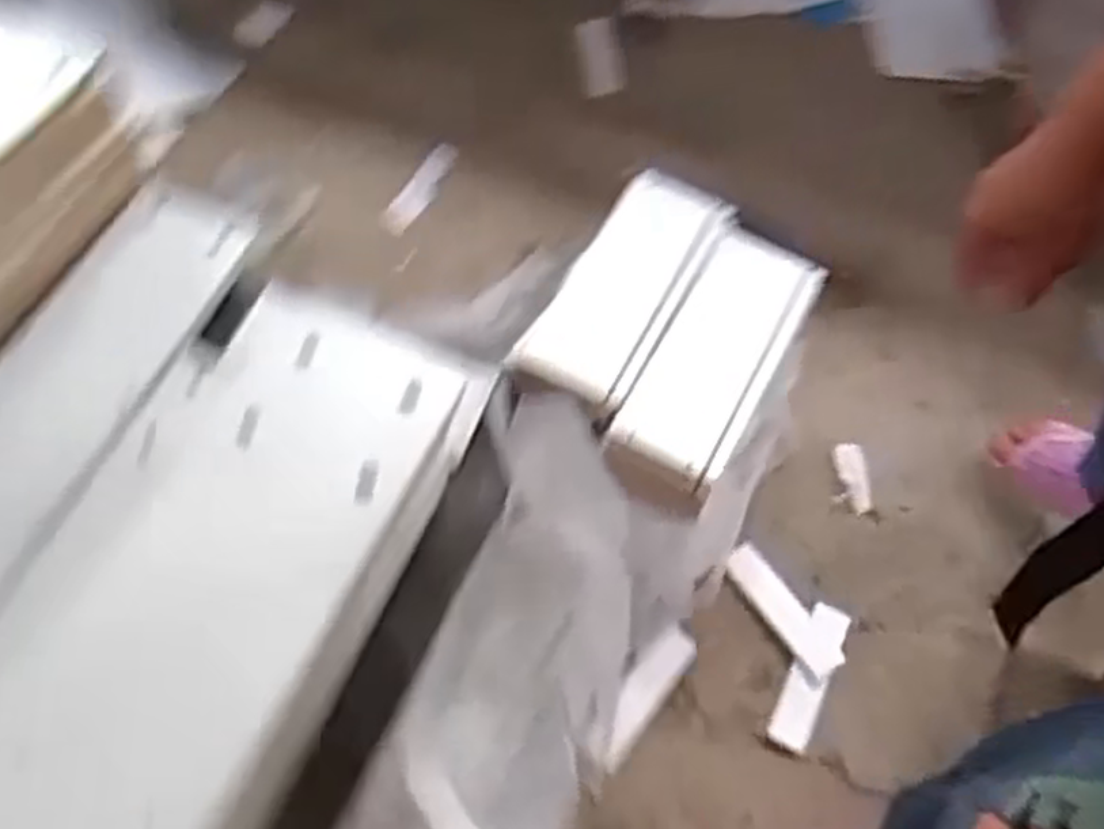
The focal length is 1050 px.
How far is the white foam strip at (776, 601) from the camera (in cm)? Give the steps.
Endpoints: (732, 552), (832, 669)
True size ≈ 17.4 cm
Apparent size = √((832 - 732)² + (669 - 552)²) = 154 px
Distance from the camera = focal length · true size / apparent size = 1050 · 17.4 / 154 = 118.6 cm
